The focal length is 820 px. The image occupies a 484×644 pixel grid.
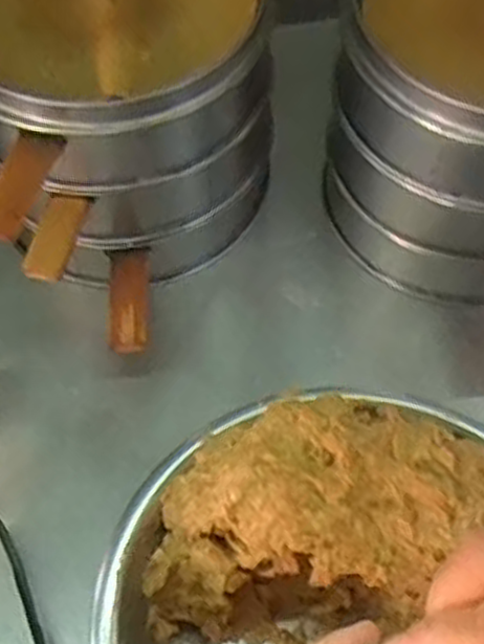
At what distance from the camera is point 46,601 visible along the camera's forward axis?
0.548 metres

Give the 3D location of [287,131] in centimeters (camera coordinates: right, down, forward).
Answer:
(4.1, -17.1, 78.0)

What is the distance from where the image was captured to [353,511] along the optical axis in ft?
1.479

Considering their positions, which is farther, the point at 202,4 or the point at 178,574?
the point at 202,4

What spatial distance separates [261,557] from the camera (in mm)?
457

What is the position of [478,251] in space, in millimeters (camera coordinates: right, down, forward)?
(174, -50, 624)

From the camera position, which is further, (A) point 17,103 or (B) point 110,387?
(B) point 110,387

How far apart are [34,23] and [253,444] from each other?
1.104ft

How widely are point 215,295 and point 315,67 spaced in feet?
0.769

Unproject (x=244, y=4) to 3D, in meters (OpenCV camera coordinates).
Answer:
(0.001, -0.219, 0.609)

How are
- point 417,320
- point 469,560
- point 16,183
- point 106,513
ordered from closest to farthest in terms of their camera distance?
point 469,560 → point 16,183 → point 106,513 → point 417,320

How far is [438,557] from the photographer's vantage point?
0.441 m

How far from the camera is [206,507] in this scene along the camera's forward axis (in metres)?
0.464

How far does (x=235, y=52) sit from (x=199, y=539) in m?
0.332

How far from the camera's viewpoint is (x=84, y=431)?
24.24 inches

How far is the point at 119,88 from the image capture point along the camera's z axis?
0.564 meters

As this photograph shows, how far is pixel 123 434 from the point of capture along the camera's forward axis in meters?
0.609

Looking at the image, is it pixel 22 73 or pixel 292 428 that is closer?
pixel 292 428

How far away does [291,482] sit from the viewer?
1.476 ft

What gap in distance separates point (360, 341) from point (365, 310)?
0.031m

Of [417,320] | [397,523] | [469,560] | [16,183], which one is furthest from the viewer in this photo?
[417,320]

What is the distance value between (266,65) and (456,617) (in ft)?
1.567

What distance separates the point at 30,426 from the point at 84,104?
0.792 feet
